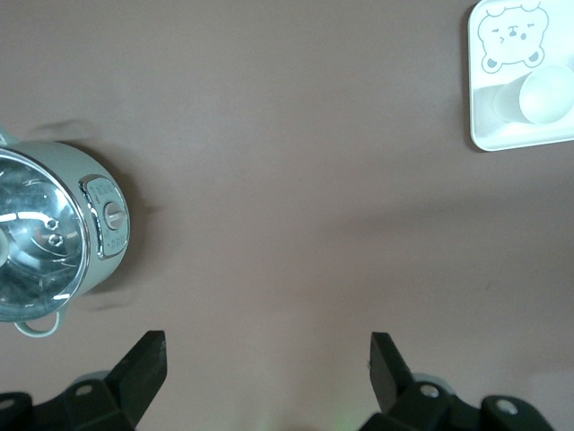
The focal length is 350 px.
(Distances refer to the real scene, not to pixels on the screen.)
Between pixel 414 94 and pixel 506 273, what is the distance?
34.4 cm

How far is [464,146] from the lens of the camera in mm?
554

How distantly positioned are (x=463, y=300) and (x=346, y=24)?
0.495 m

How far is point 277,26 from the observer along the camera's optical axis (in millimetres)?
519

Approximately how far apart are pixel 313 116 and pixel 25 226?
1.552ft

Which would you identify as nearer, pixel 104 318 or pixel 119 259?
pixel 119 259

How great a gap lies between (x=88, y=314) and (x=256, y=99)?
48.5 centimetres

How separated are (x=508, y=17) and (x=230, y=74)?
42.4cm

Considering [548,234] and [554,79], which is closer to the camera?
[554,79]

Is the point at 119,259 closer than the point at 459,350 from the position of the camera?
Yes

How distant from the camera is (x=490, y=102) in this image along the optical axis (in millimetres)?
538

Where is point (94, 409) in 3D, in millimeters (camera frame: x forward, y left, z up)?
(94, 53, -52)

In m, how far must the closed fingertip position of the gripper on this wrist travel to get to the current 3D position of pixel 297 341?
0.493

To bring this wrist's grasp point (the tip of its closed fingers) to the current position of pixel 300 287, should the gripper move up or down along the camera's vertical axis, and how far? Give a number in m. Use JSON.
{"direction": "down", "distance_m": 0.057}

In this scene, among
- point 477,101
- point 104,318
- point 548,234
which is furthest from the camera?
point 104,318

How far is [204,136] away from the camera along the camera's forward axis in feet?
1.822

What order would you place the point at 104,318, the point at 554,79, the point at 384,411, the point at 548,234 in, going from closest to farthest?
1. the point at 384,411
2. the point at 554,79
3. the point at 548,234
4. the point at 104,318

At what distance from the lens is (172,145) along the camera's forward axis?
1.833ft

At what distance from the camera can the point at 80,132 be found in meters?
0.556

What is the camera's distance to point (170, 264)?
1.976 feet

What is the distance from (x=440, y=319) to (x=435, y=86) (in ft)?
1.294

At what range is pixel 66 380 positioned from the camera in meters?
0.654

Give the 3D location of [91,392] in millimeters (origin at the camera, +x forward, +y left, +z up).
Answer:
(103, 59, -52)

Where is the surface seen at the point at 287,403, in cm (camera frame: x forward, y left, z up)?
(65.8, 0.5, -35.0)

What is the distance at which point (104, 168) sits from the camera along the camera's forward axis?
56.8cm

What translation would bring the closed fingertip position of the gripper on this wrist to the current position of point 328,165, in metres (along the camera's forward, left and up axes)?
(0.398, -0.073, 0.149)

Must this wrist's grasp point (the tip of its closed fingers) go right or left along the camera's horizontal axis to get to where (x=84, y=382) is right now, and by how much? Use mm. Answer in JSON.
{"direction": "left", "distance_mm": 53}
